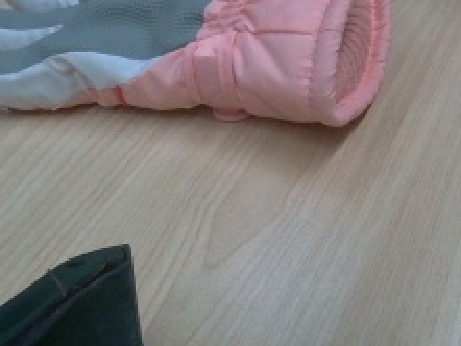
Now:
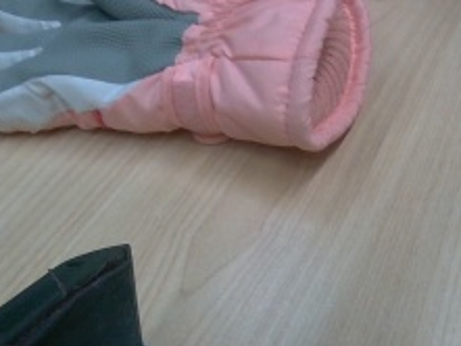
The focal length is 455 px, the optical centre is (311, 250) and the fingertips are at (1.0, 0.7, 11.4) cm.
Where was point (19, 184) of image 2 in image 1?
[41, 161]
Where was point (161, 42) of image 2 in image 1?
[182, 18]
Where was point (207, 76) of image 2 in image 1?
[230, 51]
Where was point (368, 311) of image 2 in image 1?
[392, 284]
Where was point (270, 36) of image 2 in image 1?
[293, 10]
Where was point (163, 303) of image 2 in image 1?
[188, 275]
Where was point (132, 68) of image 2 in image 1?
[154, 45]
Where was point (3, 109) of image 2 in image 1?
[24, 86]
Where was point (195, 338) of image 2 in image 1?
[220, 310]
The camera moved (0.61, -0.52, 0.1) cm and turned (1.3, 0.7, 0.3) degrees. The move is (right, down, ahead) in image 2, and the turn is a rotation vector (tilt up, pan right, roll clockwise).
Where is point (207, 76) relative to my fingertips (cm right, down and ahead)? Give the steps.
Same point in image 1: (230, 51)
Lens distortion: small
Corrected for the turn = (230, 51) rotated by (-1.3, -0.7, -0.3) degrees = (224, 63)
Shift in x = 224 - 207 = 17 px
Pixels from centre = 224 - 311 = -87 px
Depth = (focal length · move right - pixels from centre · move ahead) / shift = (455 · 0.61 - (-87) · 0.1) / 17 = (277.55 - (-8.7)) / 17 = 286.25 / 17 = 16.8 cm
Right of the camera = (x - centre x) · depth / focal length = (207 - 311) · 16.8 / 455 = -3.8 cm
Down from the camera = (y - centre y) · depth / focal length = (76 - 250) · 16.8 / 455 = -6.4 cm
Offset = (right, down, depth) - fingertips = (-3.8, -6.4, 16.8) - (1.0, 0.7, 11.4) = (-4.8, -7.1, 5.4) cm
Between the fingers? no
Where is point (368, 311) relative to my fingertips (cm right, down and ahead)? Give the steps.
Same point in image 1: (392, 284)
Lens distortion: small
Corrected for the turn = (392, 284) rotated by (-1.3, -0.7, -0.3) degrees = (387, 294)
Shift in x = 387 - 368 = 19 px
Pixels from centre = 387 - 311 = 76 px
Depth = (focal length · move right - pixels from centre · move ahead) / shift = (455 · 0.61 - 76 · 0.1) / 19 = (277.55 - 7.6) / 19 = 269.95 / 19 = 14.2 cm
Right of the camera = (x - centre x) · depth / focal length = (368 - 311) · 14.2 / 455 = 1.8 cm
Down from the camera = (y - centre y) · depth / focal length = (311 - 250) · 14.2 / 455 = 1.9 cm
Offset = (right, down, depth) - fingertips = (1.8, 1.9, 14.2) - (1.0, 0.7, 11.4) = (0.8, 1.2, 2.8) cm
Between the fingers? no
